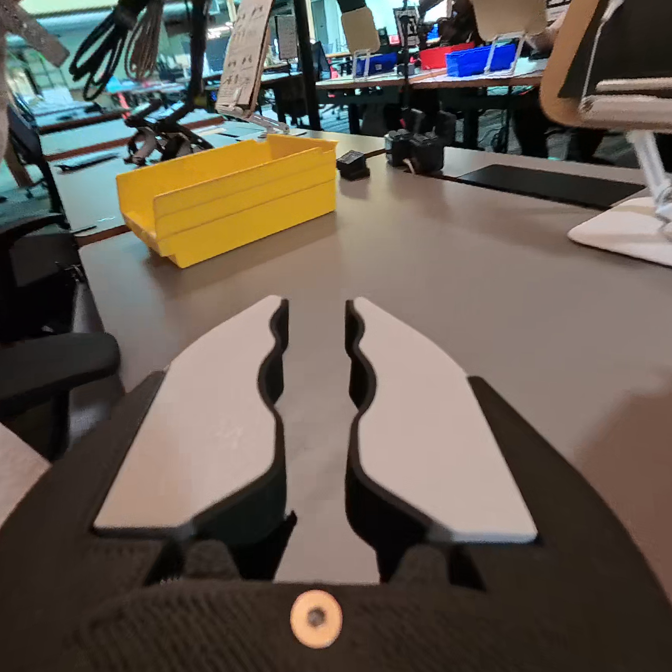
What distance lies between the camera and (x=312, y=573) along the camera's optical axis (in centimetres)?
22.0

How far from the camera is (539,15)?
1.719 m

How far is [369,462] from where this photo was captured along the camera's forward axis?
0.076 m

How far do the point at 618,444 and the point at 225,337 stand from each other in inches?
10.15

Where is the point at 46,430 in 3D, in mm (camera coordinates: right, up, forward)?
(-511, -164, 731)

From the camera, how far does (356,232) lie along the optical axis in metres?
0.590

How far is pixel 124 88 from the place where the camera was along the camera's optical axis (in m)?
3.326

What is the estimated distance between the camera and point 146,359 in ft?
1.302

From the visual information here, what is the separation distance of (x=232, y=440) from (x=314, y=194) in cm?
59.9

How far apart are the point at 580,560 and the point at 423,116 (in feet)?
2.937

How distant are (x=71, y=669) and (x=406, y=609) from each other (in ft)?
0.124

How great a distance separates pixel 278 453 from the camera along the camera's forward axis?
76mm

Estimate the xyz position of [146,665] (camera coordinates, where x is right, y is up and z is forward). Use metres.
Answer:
(-0.021, -0.036, 0.046)

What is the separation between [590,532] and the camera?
6.7 centimetres

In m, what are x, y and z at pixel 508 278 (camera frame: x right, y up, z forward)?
(0.174, 0.060, 0.437)

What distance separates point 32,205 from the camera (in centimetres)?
406.0

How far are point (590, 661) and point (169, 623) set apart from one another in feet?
0.157
